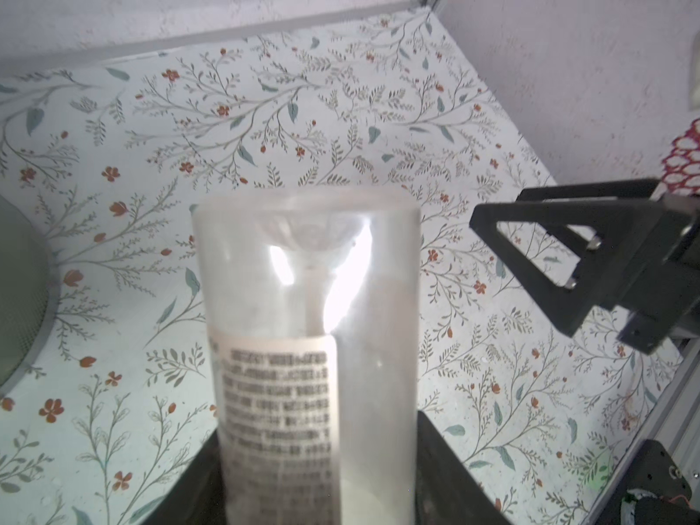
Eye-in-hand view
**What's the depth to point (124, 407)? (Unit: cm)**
The depth is 23.7 centimeters.

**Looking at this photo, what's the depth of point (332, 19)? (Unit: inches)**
Looks like 18.3 inches.

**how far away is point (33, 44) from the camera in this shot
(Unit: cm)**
30.7 centimeters from the camera.

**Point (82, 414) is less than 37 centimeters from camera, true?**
yes

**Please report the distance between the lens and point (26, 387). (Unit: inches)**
About 8.7 inches.

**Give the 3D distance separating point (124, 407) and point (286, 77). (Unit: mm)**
Somewhere around 395 millimeters.

